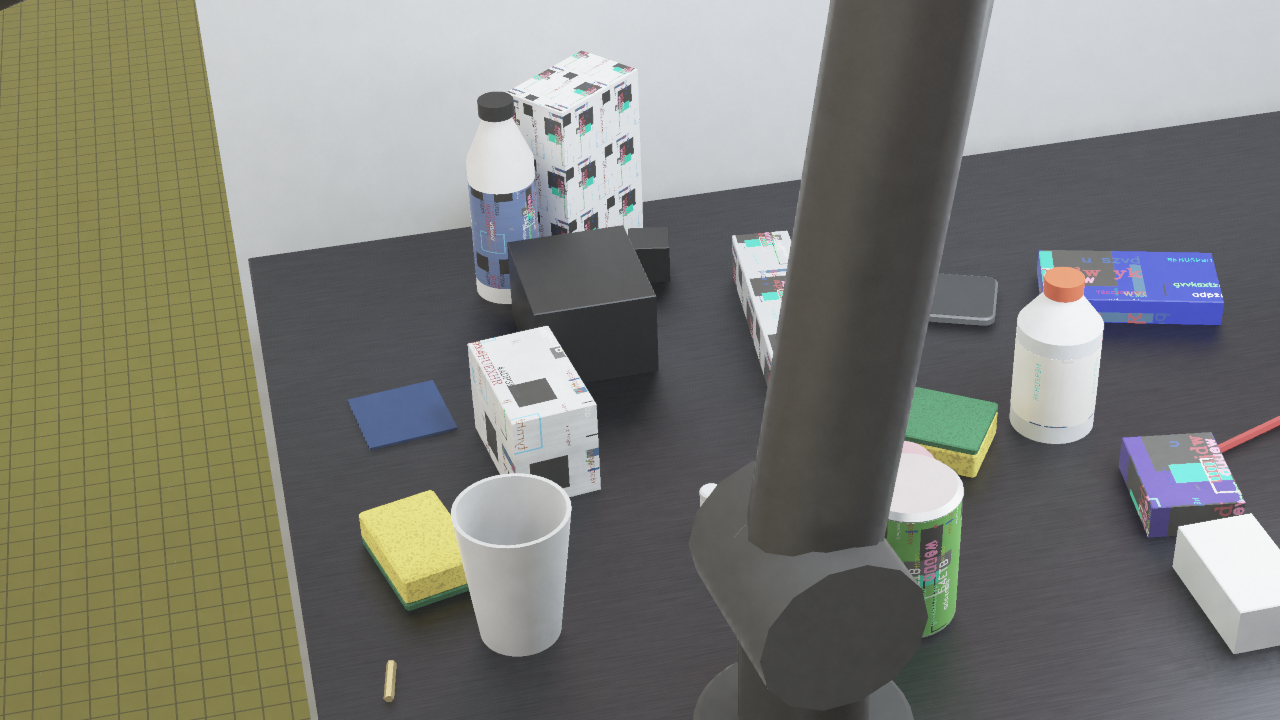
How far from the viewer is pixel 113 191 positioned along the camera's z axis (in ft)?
12.90

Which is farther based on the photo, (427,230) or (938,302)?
(427,230)

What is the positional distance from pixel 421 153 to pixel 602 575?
58.0cm

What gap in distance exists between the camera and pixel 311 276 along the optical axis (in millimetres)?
1873

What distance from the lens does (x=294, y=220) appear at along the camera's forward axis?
196.5 centimetres

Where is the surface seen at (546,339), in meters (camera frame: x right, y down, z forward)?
(-0.072, -0.016, 1.634)

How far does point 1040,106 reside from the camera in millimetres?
2083

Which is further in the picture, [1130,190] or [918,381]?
[1130,190]

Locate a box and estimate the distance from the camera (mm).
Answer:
(587, 300), 1690 mm

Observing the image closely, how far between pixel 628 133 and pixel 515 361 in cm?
31.2

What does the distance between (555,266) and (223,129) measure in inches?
14.49

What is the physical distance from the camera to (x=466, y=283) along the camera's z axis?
185.6 cm

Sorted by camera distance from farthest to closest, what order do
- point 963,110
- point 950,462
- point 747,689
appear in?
point 950,462
point 747,689
point 963,110

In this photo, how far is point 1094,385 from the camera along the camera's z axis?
1.62m

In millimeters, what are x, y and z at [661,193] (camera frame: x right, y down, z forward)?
(21, -159, 2039)

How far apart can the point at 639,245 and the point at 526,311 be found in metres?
0.16

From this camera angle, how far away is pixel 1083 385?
63.41 inches

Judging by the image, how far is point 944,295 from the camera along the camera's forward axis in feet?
5.91
